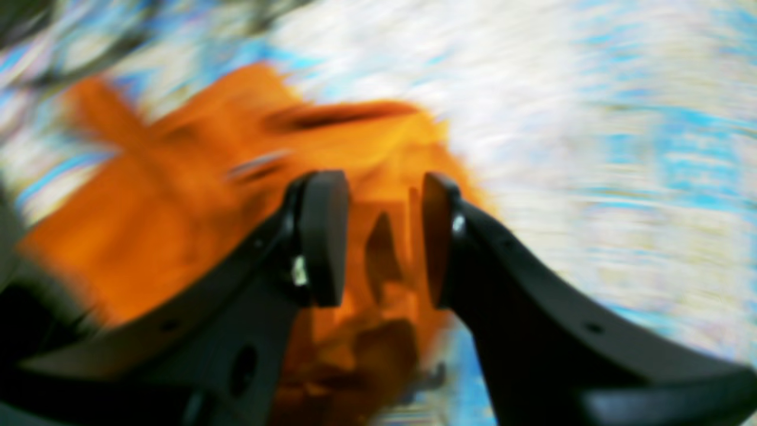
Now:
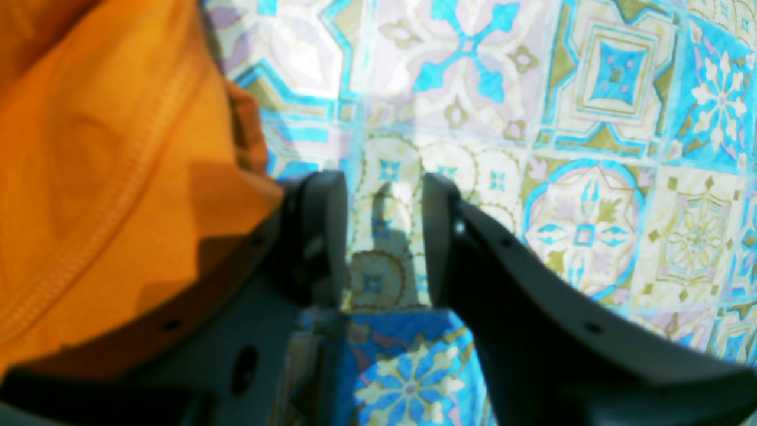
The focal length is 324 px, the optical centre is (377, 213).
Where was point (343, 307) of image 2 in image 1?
hidden
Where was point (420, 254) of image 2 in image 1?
hidden
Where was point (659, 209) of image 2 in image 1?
[682, 241]
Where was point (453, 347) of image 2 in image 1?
hidden
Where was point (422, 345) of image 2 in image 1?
hidden
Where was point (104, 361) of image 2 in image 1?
on the gripper
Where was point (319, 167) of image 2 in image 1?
hidden
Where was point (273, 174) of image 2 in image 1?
hidden
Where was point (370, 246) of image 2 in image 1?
hidden
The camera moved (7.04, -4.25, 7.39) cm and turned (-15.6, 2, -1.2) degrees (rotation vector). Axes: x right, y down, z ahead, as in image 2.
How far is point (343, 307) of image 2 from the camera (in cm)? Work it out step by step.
Same point in image 1: hidden, so can't triangulate
Depth ≈ 15.7 cm
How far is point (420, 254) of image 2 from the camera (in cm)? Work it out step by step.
Same point in image 1: hidden, so can't triangulate
Depth ≈ 16.1 cm
